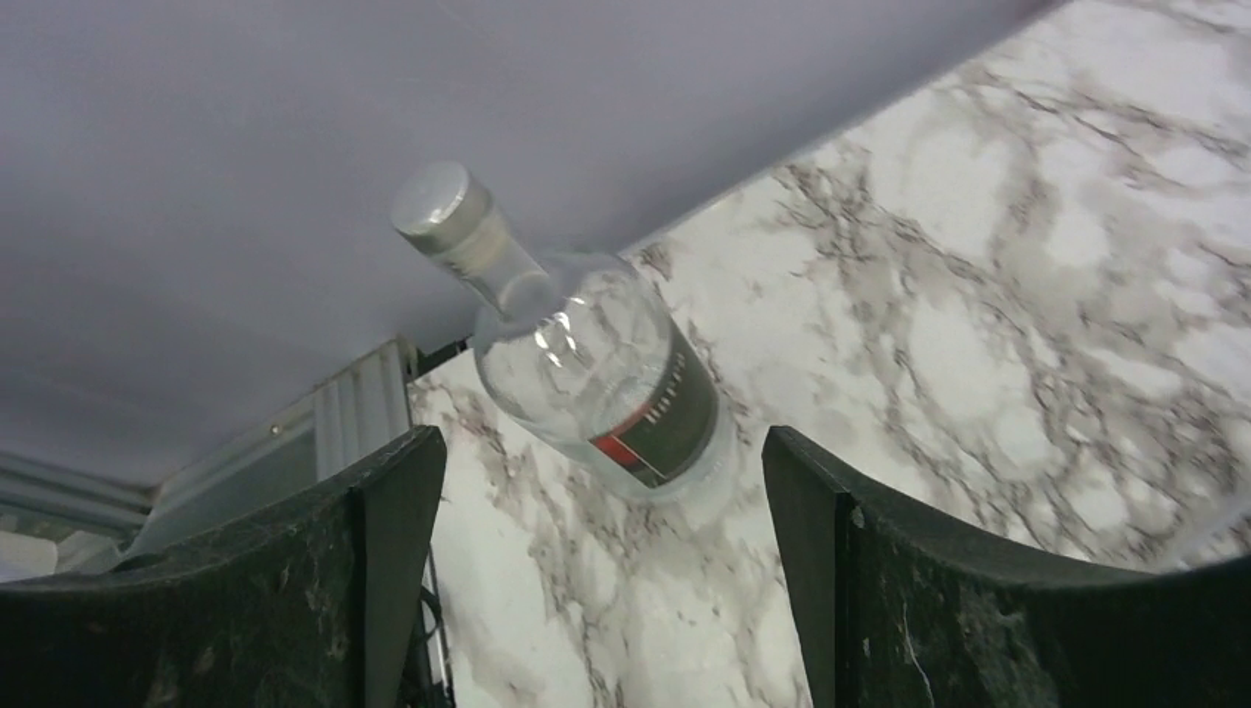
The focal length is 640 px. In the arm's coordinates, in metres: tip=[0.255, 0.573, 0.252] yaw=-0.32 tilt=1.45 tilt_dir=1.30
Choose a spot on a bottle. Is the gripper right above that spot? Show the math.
Bottle: pixel (592, 372)
Going straight down, the gripper lands at: (786, 618)
Offset right in the image ≈ -0.049 m
Offset up in the image ≈ 0.081 m
Image right, in the arm's axes = (cos(yaw), sin(yaw)) = (cos(-0.32), sin(-0.32)) = (0.949, -0.315)
Image up, in the arm's axes = (-sin(yaw), cos(yaw)) = (0.315, 0.949)
Move = offset right × image right + offset up × image up = -0.049 × (0.949, -0.315) + 0.081 × (0.315, 0.949) = (-0.021, 0.092) m
New position = tip + move = (0.255, 0.573) + (-0.021, 0.092) = (0.234, 0.665) m
Length of the move = √((-0.021)² + 0.092²) = 0.094 m
Lined up (within 0.02 m)? 0.094 ≥ 0.02, so no
